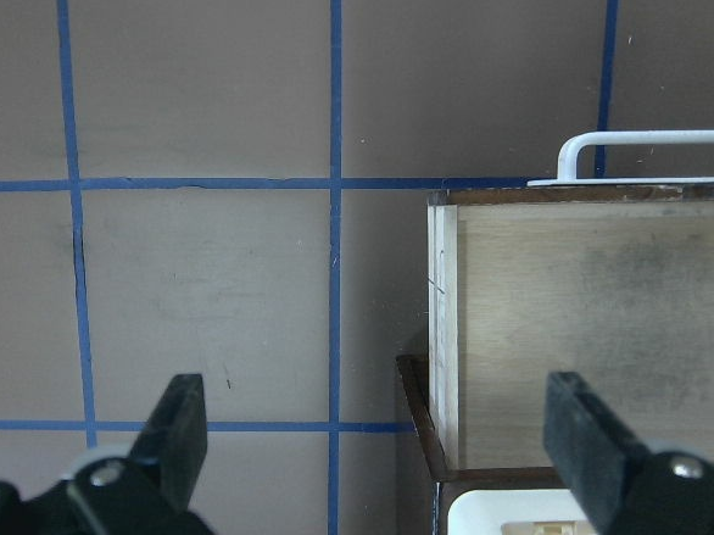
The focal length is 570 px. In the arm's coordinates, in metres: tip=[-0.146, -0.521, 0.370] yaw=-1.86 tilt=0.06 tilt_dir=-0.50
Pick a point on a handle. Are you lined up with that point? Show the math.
Handle: pixel (604, 138)
Where the gripper would land: (350, 225)
Gap right in the picture ~ 0.159 m
Gap up in the picture ~ 0.071 m
Picture right, in the arm's axes = (cos(yaw), sin(yaw)) = (cos(-1.86), sin(-1.86)) = (-0.285, -0.958)
Picture up, in the arm's axes = (-sin(yaw), cos(yaw)) = (0.958, -0.285)
Move = gap right * picture right + gap up * picture up = 0.159 * (-0.285, -0.958) + 0.071 * (0.958, -0.285) = (0.023, -0.173) m
Target = tip + move = (-0.146, -0.521) + (0.023, -0.173) = (-0.123, -0.694) m
Length of the move = sqrt(0.023**2 + (-0.173)**2) = 0.175 m
Lined up (within 0.02 m)? 0.175 >= 0.02, so no
